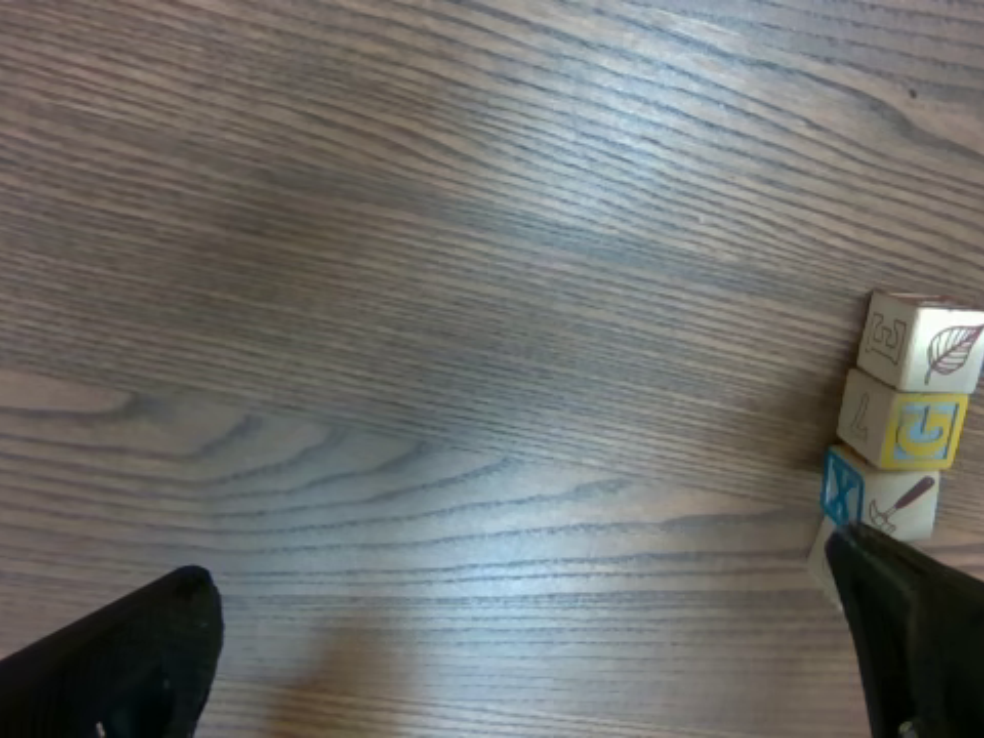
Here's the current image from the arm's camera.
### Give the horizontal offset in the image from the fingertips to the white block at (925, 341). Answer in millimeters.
128mm right

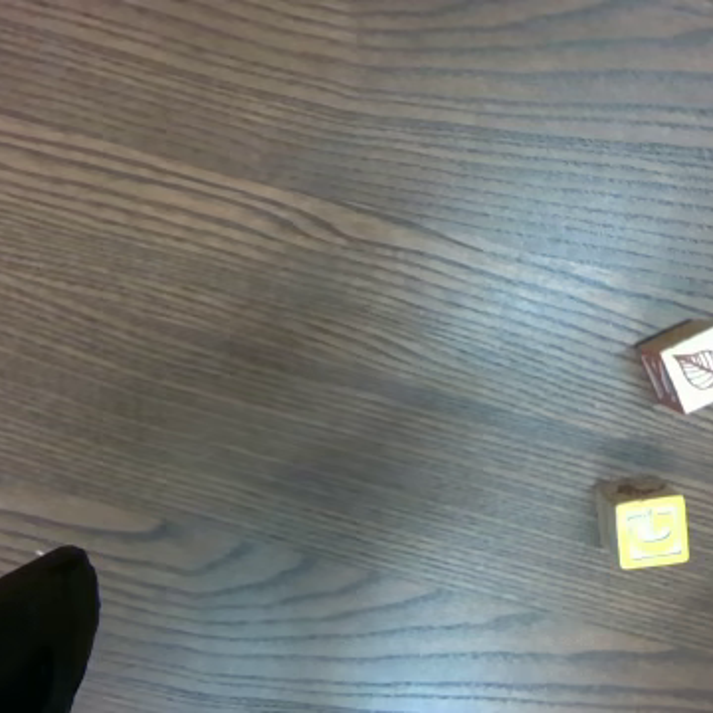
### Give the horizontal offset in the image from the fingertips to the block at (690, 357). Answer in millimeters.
112mm right

